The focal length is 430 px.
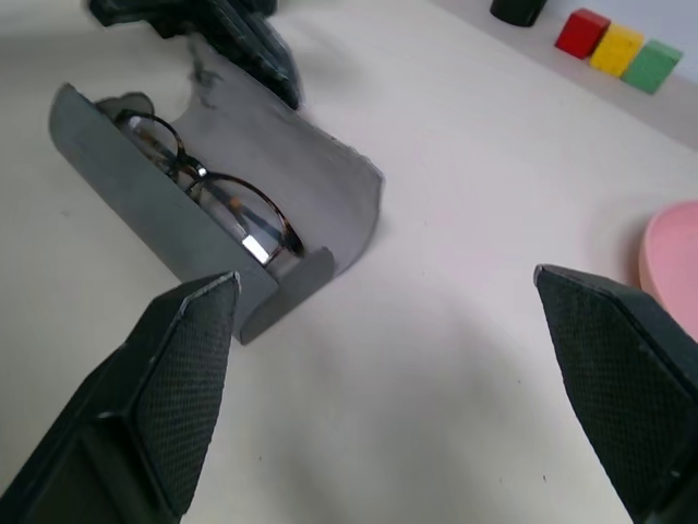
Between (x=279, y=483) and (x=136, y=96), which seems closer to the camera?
(x=279, y=483)

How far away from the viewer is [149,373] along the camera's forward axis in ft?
0.199

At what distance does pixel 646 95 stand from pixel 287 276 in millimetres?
499

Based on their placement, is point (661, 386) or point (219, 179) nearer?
point (661, 386)

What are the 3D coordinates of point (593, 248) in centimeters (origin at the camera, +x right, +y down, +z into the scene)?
(15.4, -0.8, 26.5)

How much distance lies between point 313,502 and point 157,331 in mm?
107

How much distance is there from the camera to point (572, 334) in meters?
0.086

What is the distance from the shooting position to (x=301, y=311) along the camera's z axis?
7.76 inches

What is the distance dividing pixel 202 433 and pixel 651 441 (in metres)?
0.073

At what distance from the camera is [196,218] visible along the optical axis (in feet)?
0.601

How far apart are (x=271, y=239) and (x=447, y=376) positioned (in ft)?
0.322

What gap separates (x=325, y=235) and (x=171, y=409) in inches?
6.57

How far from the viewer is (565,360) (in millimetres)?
90

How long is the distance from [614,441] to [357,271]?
15.3cm

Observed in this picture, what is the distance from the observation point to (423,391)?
0.580 feet

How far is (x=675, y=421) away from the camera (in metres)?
0.059

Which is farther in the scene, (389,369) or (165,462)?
(389,369)

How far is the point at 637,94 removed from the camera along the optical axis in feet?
1.547

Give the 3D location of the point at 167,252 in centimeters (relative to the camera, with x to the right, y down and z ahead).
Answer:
(-7.7, -0.4, 18.8)

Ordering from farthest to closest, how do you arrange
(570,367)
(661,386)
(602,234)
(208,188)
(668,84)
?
(668,84) → (602,234) → (208,188) → (570,367) → (661,386)

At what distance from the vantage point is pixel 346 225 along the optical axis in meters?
0.233

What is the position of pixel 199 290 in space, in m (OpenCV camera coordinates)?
(-0.028, 0.006, 0.082)

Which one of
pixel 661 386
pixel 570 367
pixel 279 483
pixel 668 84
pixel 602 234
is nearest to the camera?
pixel 661 386
